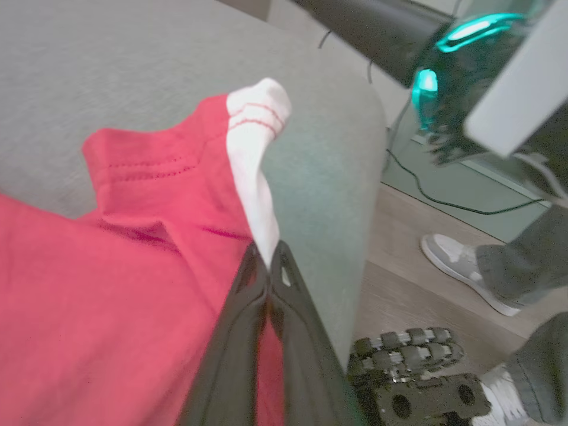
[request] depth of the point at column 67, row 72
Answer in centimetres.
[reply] Roughly 21 centimetres
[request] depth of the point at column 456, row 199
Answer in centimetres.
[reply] Roughly 98 centimetres
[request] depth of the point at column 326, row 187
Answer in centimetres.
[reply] Roughly 24 centimetres
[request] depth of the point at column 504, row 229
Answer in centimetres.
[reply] Roughly 102 centimetres
